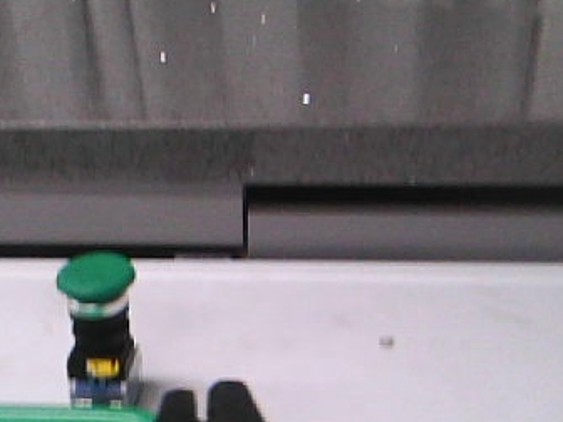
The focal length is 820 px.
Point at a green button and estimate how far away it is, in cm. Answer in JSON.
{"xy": [96, 277], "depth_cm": 38.9}
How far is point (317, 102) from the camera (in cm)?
54.2
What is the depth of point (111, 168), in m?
0.532
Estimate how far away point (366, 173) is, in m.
0.515
